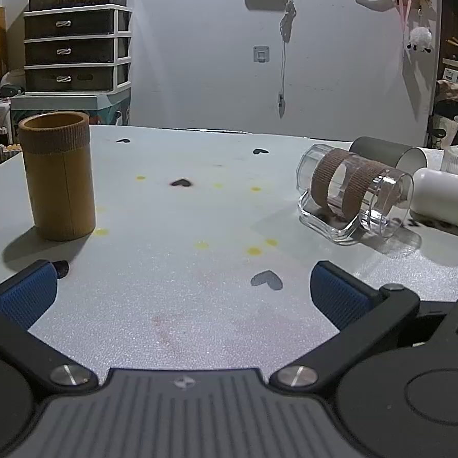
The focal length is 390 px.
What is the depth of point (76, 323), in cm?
26.5
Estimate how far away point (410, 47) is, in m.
1.118
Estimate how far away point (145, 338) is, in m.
0.255
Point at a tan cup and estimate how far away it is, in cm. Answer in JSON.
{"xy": [54, 140], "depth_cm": 33.7}
